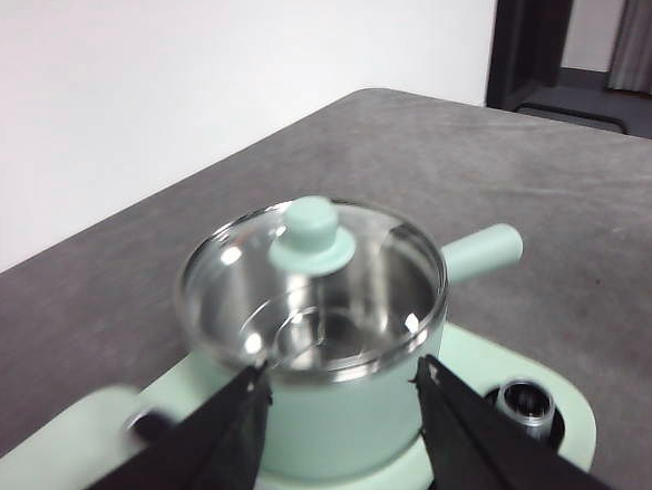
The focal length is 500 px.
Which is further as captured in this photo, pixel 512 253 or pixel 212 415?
pixel 512 253

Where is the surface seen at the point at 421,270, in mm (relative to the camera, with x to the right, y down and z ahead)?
(62, 17, 323)

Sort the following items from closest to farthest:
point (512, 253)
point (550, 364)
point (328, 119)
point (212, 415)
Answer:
1. point (212, 415)
2. point (512, 253)
3. point (550, 364)
4. point (328, 119)

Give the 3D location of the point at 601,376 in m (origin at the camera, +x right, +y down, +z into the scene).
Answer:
(0.221, 0.106, 0.400)

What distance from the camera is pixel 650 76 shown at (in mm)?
2868

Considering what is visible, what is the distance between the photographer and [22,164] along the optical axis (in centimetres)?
55.7

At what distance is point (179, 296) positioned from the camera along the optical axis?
0.298m

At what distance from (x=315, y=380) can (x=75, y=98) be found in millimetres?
489

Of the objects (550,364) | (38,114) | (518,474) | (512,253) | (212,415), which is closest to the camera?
(518,474)

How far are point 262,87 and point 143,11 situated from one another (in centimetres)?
21.9

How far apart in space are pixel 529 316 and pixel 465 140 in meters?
0.387

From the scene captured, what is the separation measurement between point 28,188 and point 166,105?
196 millimetres

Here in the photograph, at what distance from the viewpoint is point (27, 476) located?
0.272 m

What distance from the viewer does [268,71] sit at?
79.0cm

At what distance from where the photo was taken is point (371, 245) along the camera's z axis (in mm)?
352

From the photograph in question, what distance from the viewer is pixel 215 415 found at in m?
0.092

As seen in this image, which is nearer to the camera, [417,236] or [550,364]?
[417,236]

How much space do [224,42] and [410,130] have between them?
0.310 meters

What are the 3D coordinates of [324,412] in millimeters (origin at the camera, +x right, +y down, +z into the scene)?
(-1, 84, 252)

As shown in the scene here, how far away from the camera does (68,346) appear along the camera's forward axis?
468 mm

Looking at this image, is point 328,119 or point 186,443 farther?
point 328,119

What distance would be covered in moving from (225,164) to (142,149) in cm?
12.8

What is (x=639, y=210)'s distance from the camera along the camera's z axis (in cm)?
58.9
